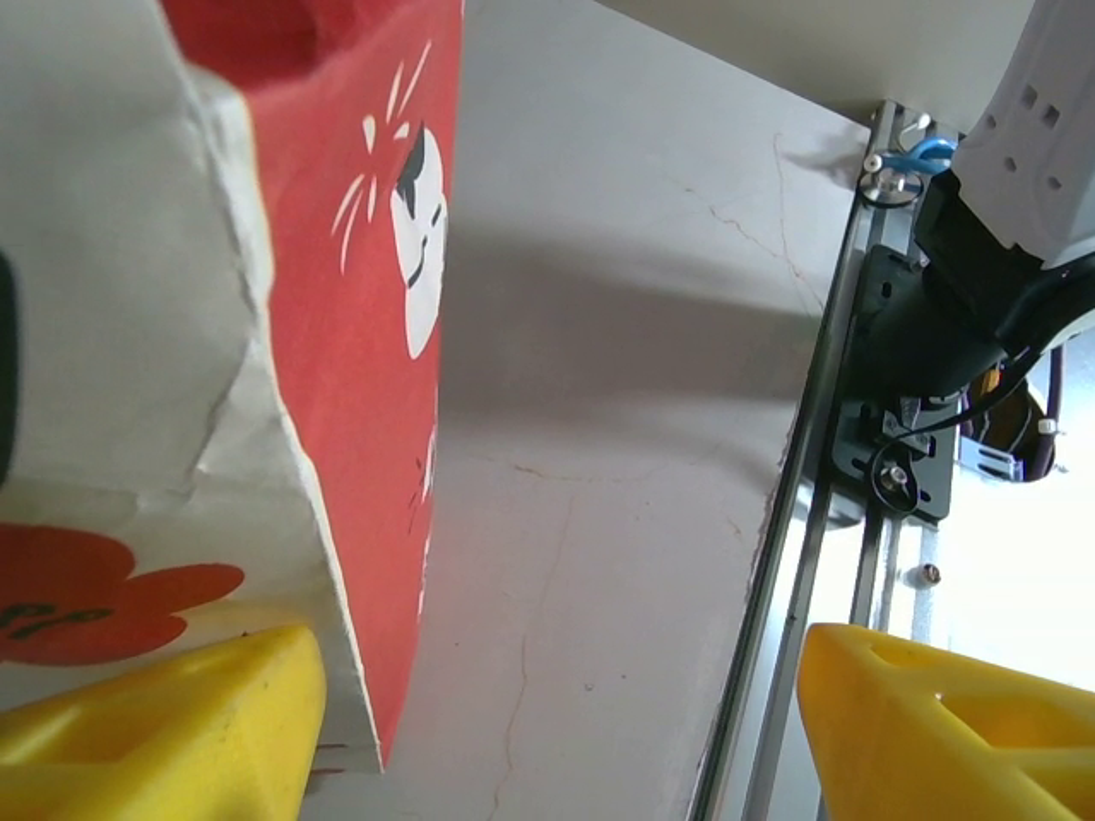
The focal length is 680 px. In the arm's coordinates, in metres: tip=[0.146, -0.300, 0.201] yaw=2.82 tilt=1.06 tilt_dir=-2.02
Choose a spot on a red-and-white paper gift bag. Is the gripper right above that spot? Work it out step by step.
Red-and-white paper gift bag: at (226, 171)
Where the gripper would land: (449, 788)
Error right in the picture ≈ -0.039 m
Error up in the picture ≈ 0.018 m
Picture right, in the arm's axes = (cos(yaw), sin(yaw)) = (cos(2.82), sin(2.82)) = (-0.949, 0.316)
Picture up, in the arm's axes = (-sin(yaw), cos(yaw)) = (-0.316, -0.949)
Move = error right × picture right + error up × picture up = -0.039 × (-0.949, 0.316) + 0.018 × (-0.316, -0.949) = (0.031, -0.029) m
New position = tip + move = (0.146, -0.300) + (0.031, -0.029) = (0.177, -0.329) m
Length of the move = √(0.031² + (-0.029)²) = 0.042 m
Lined up (within 0.02 m)? 0.042 ≥ 0.02, so no
